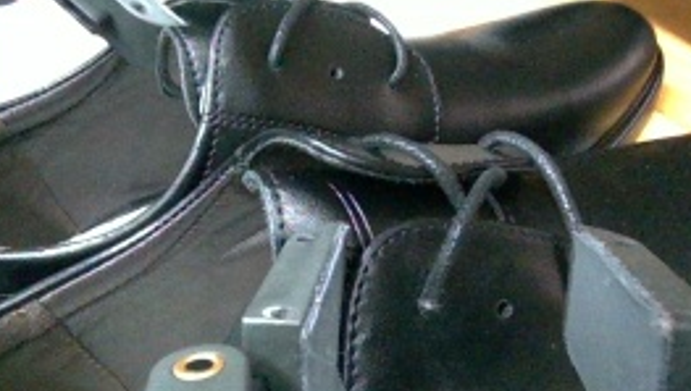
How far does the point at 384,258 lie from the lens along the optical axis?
3.79 inches

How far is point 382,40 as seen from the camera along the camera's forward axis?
174mm

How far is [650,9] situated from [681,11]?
0.051 feet

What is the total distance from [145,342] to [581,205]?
11.6 centimetres

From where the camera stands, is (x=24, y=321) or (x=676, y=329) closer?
(x=676, y=329)

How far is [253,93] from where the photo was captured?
14.9 cm

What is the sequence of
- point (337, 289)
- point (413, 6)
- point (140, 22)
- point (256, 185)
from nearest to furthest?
point (337, 289)
point (256, 185)
point (140, 22)
point (413, 6)

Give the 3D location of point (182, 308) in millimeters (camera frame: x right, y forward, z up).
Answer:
(-39, 143, -28)

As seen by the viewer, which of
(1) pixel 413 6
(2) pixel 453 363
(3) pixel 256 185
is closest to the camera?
(2) pixel 453 363

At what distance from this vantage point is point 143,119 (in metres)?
0.207

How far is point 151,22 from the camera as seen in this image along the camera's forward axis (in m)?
0.170

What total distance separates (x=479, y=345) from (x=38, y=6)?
1.447ft

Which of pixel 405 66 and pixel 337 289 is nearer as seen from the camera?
pixel 337 289

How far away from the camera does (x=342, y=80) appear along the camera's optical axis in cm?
16.3

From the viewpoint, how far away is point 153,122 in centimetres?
20.6

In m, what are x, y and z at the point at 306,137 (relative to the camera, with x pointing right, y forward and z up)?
(-0.009, 0.140, 0.014)

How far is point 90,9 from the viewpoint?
0.178 m

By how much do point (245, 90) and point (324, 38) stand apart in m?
0.030

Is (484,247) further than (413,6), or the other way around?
(413,6)

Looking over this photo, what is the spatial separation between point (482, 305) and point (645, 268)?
32 mm

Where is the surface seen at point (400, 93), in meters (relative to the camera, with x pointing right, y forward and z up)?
(0.017, 0.171, 0.030)

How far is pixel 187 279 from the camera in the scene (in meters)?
0.144
